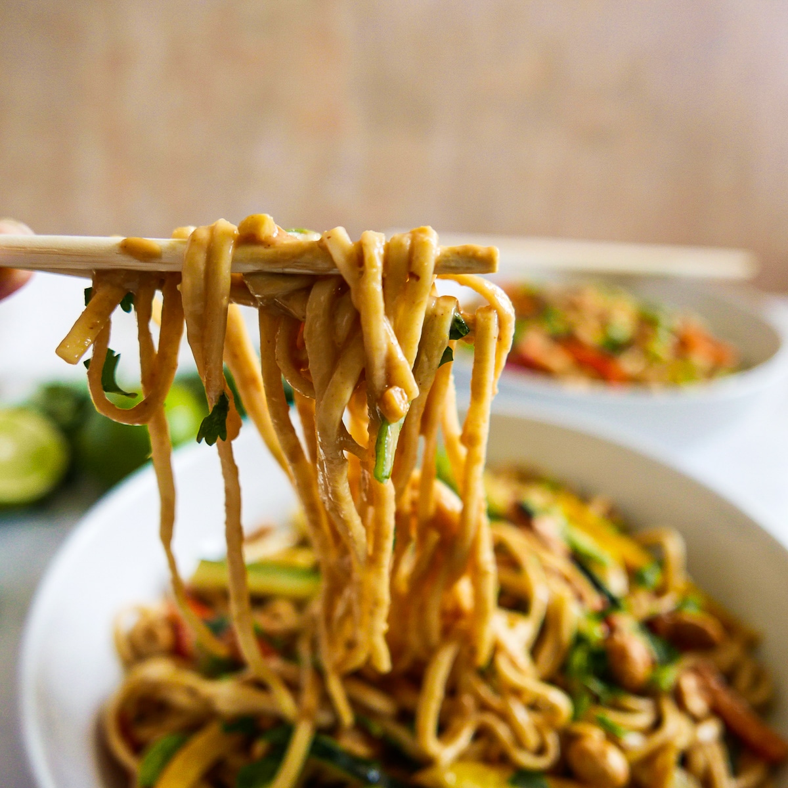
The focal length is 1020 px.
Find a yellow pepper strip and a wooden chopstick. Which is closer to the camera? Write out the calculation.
Yellow pepper strip: pixel (603, 532), depth ≈ 34.0 cm
Wooden chopstick: pixel (611, 255), depth ≈ 61.2 cm
Compare the depths: 34.0 < 61.2
Closer to the camera: yellow pepper strip
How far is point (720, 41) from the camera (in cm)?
70.2
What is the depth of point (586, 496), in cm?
36.1
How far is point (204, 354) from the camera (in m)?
0.227
